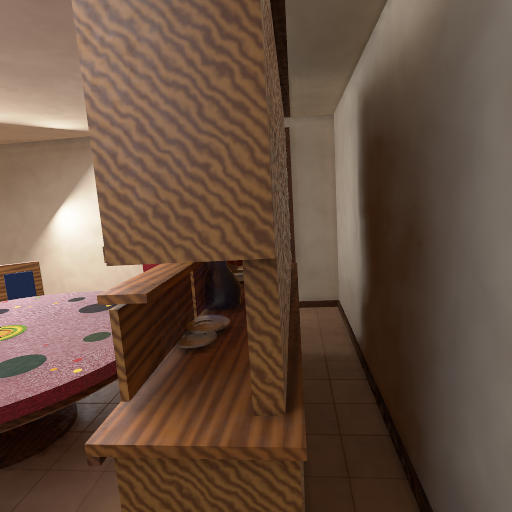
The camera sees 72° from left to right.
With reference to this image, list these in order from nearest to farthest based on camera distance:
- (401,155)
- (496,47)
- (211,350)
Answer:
(496,47) → (211,350) → (401,155)

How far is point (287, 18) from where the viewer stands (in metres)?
2.206

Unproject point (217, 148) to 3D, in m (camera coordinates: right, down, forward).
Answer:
(-0.100, -0.280, 0.916)

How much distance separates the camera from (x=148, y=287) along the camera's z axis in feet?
3.763

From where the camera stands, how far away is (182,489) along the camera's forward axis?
3.477ft

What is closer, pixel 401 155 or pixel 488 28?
pixel 488 28

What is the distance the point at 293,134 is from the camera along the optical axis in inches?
195.45

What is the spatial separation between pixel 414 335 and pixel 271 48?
1.538 meters

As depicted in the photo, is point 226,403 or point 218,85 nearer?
point 218,85

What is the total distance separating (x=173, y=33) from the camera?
88.2 cm

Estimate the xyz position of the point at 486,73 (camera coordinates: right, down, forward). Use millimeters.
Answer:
(705, -558, 1076)

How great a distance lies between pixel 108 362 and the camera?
79.09 inches

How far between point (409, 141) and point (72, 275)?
17.910 feet

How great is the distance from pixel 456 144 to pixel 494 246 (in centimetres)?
43.8

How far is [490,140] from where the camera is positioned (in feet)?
3.515

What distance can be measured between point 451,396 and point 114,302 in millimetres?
1357

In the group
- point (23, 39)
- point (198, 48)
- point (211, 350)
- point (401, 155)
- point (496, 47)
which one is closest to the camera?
point (198, 48)

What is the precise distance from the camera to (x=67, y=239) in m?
5.582

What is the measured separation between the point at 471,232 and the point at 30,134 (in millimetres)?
5604

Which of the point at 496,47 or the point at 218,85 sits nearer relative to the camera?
the point at 218,85

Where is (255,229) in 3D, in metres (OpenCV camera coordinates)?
(-0.001, -0.071, 0.940)

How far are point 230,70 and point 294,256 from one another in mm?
4381

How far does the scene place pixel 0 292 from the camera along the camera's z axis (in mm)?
4216
